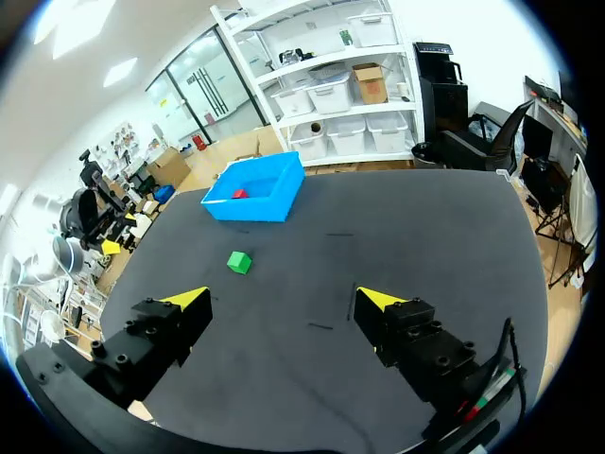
the spot at pixel column 236, row 132 distance from lens (m)	3.675
distance from camera to the spot at pixel column 298, row 114 (m)	1.386
the spot at pixel column 447, row 227 distance to camera (m)	0.258
deeper object, the spot at pixel column 242, row 242 vs the spot at pixel column 217, row 299	spot at pixel column 242, row 242
